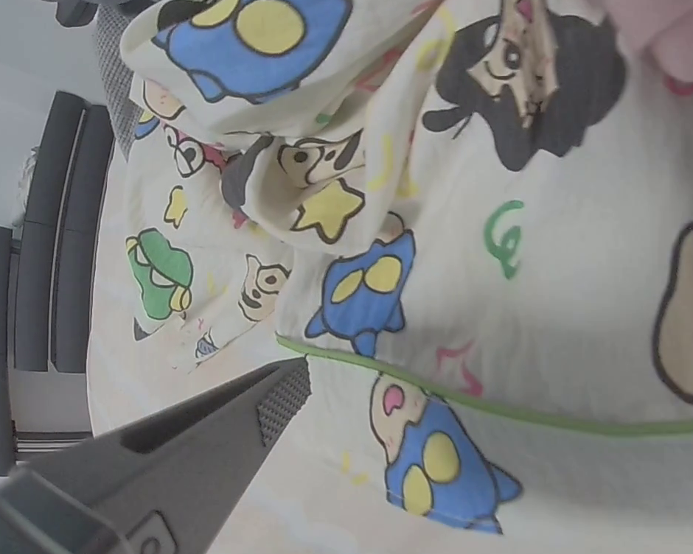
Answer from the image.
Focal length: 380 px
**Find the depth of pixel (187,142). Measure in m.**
0.150 m

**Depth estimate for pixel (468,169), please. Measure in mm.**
98 mm

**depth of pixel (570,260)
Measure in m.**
0.077 m

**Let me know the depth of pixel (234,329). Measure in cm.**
20.0 cm

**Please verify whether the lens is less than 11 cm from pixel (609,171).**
Yes

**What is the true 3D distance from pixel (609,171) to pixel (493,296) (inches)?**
1.8 in

